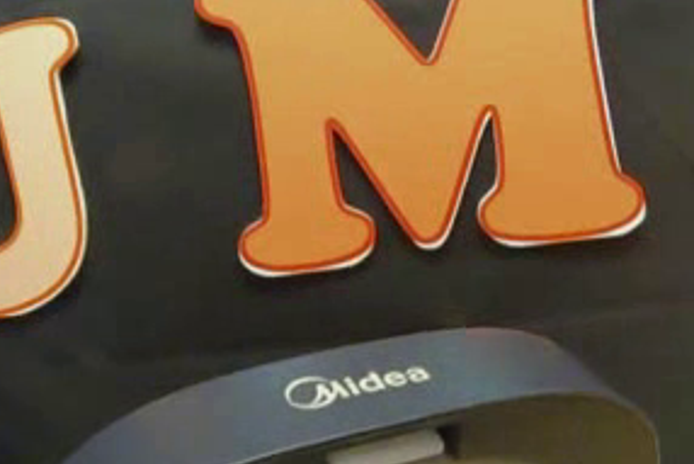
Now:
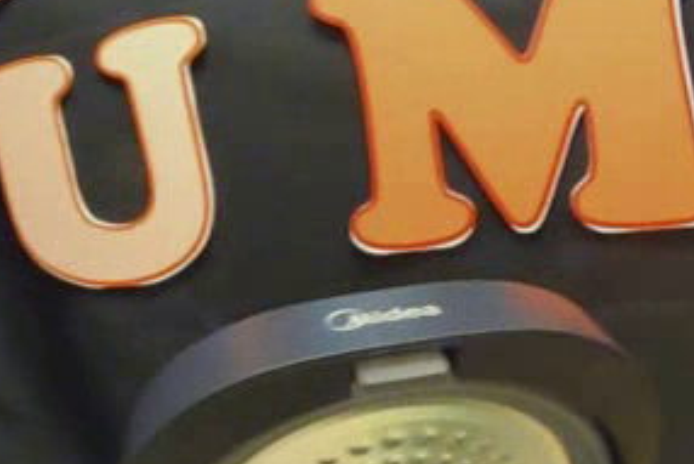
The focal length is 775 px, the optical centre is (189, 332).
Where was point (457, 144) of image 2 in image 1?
[355, 155]
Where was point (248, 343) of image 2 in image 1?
[188, 420]
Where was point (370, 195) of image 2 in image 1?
[260, 212]
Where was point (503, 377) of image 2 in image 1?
[497, 451]
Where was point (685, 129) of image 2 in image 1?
[597, 135]
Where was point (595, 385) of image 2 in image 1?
[594, 444]
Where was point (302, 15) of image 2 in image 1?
[186, 17]
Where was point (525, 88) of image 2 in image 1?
[429, 94]
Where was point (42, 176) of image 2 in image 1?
out of view
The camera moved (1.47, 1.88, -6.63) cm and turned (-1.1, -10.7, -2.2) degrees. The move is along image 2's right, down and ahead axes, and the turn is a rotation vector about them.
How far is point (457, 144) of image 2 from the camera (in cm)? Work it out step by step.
In image 1: (355, 155)
Lens distortion: too large to triangulate
Depth ≈ 63.0 cm
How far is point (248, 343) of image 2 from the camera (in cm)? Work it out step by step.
In image 1: (188, 420)
Lens distortion: too large to triangulate
Depth ≈ 25.7 cm
